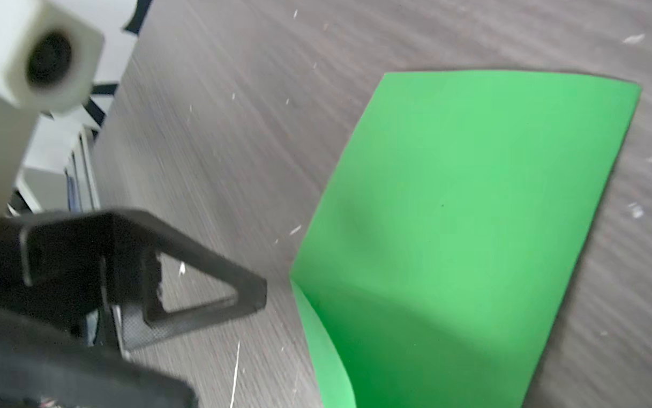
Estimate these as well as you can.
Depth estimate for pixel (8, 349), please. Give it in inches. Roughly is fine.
Roughly 3 inches.
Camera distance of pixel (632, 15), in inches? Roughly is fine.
Roughly 4 inches.
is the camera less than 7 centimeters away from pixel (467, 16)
Nope.
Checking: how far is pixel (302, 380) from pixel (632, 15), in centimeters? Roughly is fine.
Roughly 19 centimeters.
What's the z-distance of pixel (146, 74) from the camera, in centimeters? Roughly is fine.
Roughly 44 centimeters.
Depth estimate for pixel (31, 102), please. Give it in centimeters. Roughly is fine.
Roughly 13 centimeters.
